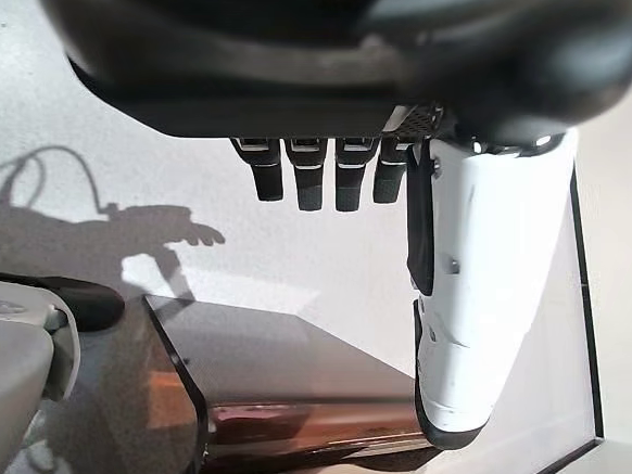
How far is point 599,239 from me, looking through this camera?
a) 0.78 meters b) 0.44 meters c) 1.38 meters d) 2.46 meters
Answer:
c) 1.38 meters
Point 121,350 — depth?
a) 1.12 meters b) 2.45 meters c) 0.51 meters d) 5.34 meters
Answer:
c) 0.51 meters
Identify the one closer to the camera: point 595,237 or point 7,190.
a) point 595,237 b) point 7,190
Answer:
b) point 7,190
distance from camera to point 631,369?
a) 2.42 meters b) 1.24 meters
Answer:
b) 1.24 meters
